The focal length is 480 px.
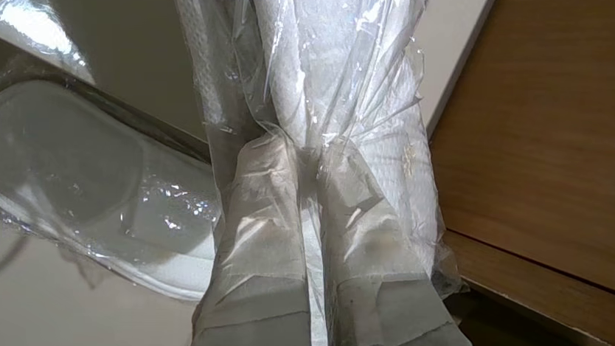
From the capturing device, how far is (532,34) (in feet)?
0.913

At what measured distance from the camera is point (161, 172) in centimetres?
32.0

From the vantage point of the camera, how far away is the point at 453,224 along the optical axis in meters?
0.255

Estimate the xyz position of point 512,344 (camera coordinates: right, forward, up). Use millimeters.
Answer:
(289, 699, -244)

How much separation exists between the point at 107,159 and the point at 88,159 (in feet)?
0.039

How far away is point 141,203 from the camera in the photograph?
32.4cm

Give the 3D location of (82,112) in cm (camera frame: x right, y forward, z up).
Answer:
(-14.3, 28.8, 3.8)

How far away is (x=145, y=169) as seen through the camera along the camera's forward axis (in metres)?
0.314

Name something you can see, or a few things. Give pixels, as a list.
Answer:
- bagged slipper (306, 18)

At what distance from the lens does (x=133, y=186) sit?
31.6 centimetres

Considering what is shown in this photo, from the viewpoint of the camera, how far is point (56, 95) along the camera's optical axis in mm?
277

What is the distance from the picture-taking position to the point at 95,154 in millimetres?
297
